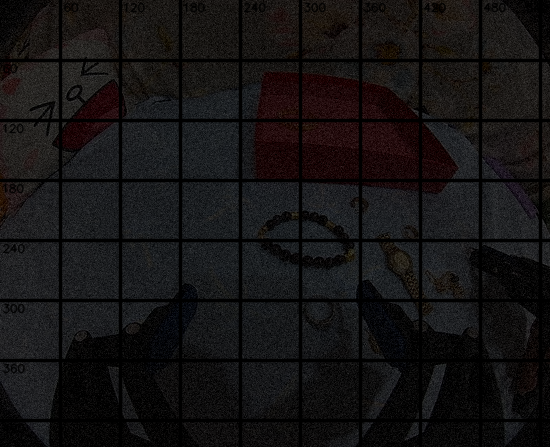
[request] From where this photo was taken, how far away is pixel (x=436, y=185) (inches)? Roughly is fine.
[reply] 8
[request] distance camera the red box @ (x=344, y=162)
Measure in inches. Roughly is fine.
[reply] 7
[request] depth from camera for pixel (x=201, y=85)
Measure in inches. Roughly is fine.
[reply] 15
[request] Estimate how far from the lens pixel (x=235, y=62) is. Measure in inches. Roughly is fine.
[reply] 14
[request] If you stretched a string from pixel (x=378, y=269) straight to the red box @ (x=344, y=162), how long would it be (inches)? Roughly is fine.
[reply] 4
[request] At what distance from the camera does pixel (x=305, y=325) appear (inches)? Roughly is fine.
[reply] 5
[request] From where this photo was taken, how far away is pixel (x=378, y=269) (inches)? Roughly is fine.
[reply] 6
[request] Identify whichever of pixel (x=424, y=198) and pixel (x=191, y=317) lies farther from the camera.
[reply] pixel (x=424, y=198)
